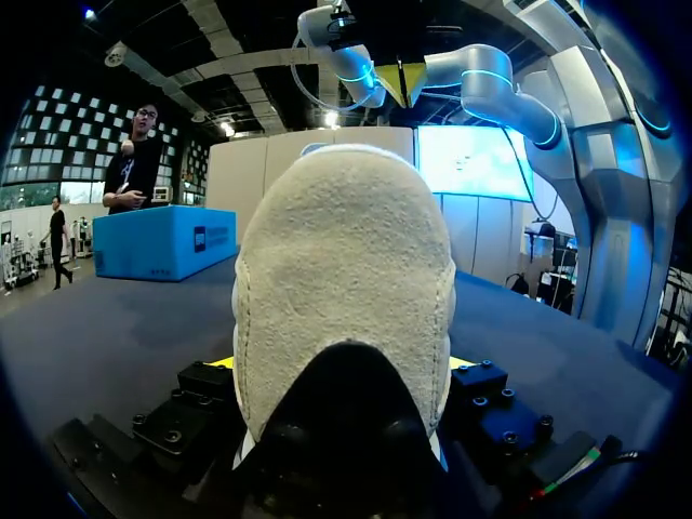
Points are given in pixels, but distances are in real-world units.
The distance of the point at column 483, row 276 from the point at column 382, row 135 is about 1.88 m.
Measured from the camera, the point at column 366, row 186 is 0.06 m away.
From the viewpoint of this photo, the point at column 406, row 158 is 1.96 m away.
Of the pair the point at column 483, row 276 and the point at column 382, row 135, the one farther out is the point at column 483, row 276.
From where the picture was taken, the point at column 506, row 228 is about 2.11 m away.
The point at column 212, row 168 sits 2.28 m from the camera.
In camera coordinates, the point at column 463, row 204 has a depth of 2.18 m.
